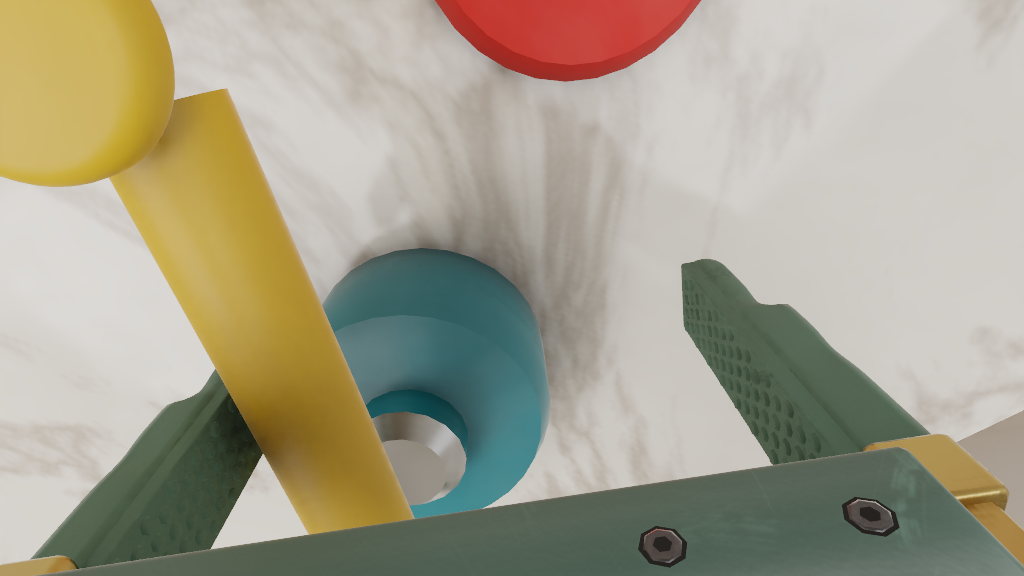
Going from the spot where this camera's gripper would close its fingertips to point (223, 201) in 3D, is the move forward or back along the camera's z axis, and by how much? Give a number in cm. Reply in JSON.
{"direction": "back", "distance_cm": 5.7}

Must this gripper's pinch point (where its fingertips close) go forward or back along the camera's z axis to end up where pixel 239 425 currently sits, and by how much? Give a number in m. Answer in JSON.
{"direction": "back", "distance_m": 0.027}

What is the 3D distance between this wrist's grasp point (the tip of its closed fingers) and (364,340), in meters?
0.048

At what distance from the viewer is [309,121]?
198mm

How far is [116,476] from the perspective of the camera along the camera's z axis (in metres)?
0.102

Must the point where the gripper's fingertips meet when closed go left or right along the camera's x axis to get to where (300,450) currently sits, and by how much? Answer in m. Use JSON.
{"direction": "left", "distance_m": 0.036}

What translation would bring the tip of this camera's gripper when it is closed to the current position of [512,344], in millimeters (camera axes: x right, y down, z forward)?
(9, 8, 35)

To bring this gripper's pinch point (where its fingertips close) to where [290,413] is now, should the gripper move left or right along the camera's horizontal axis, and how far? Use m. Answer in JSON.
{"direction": "left", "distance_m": 0.036}

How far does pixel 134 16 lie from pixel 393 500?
0.109 meters

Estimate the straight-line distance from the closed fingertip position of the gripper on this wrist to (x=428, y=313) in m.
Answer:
0.032

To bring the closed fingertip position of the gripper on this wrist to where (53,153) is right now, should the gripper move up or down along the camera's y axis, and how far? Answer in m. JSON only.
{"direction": "up", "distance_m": 0.029}

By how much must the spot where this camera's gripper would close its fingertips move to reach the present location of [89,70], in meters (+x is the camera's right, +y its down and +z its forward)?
(-0.044, -0.039, -0.083)

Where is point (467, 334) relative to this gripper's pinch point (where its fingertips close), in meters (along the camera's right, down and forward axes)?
(-0.006, 0.004, 0.027)

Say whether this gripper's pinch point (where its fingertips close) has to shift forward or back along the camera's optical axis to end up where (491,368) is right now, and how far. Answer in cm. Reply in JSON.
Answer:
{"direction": "forward", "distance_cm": 3.2}

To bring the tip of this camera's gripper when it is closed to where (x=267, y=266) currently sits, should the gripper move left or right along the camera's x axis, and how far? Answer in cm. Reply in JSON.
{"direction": "left", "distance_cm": 3.7}

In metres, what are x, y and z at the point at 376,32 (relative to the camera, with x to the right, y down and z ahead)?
(-0.046, -0.087, 0.187)

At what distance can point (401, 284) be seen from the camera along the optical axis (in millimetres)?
189

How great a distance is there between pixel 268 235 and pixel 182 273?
0.051 feet

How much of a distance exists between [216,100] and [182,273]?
3.1 cm

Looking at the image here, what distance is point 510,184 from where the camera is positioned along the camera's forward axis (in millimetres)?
210
